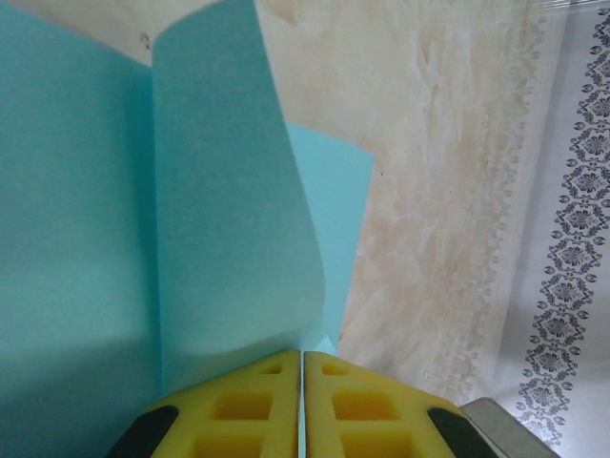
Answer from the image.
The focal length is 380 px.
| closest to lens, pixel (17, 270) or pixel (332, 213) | pixel (17, 270) |
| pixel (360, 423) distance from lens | 0.060 meters |
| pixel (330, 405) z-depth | 0.066 meters |
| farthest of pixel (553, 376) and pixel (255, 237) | pixel (553, 376) |
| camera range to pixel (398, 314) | 0.171 meters |
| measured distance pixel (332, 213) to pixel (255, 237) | 0.043 meters |
